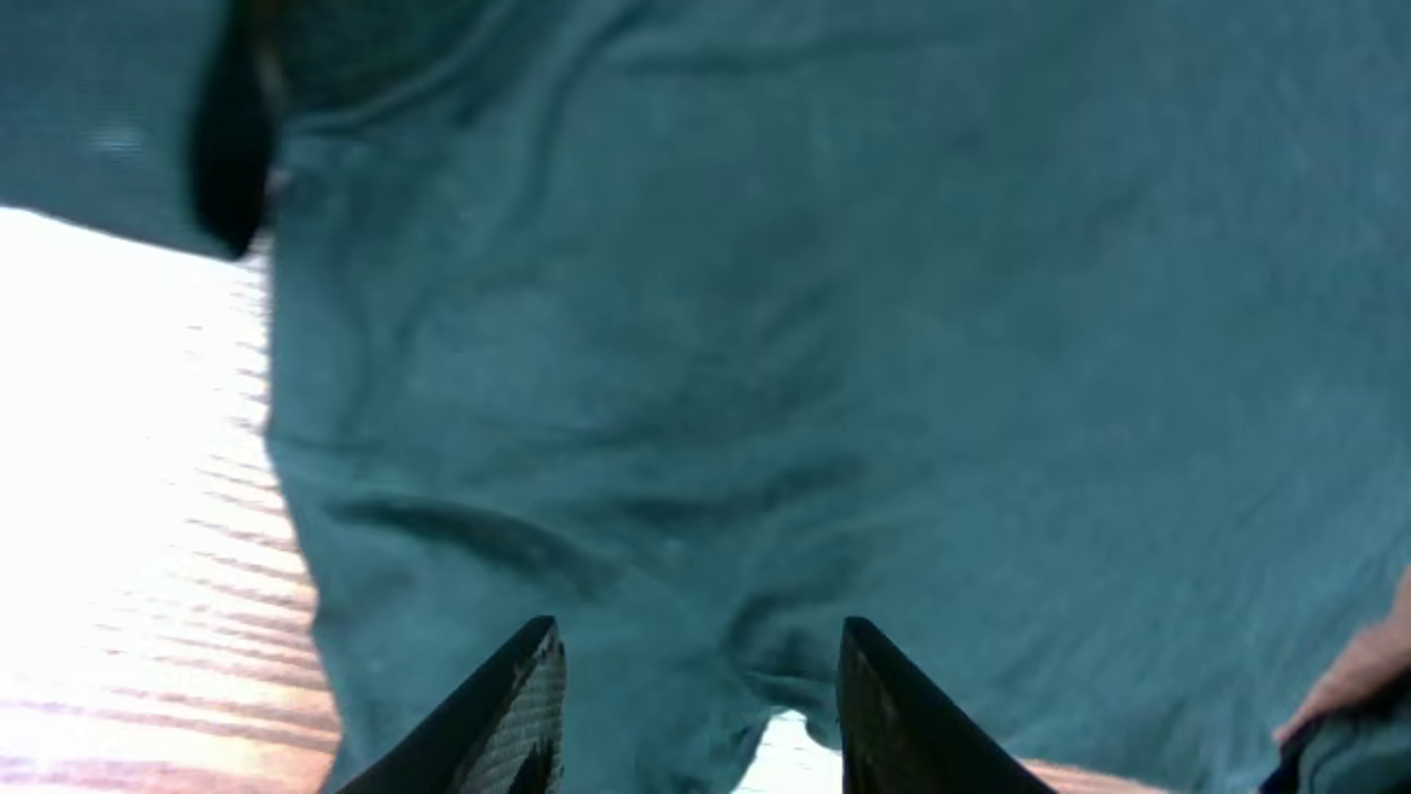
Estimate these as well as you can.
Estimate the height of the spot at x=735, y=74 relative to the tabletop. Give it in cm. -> 0.0 cm
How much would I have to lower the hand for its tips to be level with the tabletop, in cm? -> 9.7 cm
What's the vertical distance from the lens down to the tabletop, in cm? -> 16.7 cm
